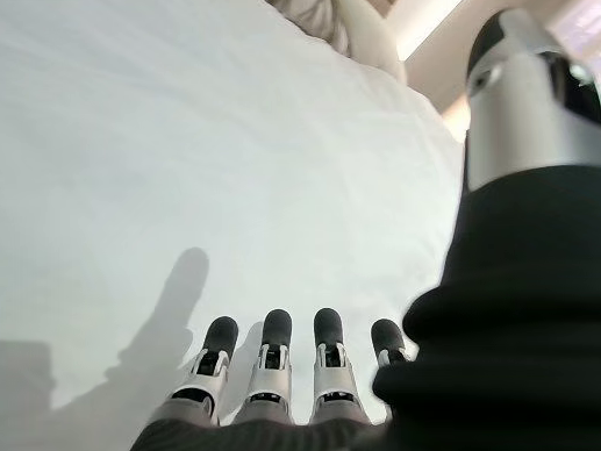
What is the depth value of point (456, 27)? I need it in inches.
85 in
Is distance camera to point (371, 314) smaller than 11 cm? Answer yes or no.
No
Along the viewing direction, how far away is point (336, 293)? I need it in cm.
26 cm
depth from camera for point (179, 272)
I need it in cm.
20 cm
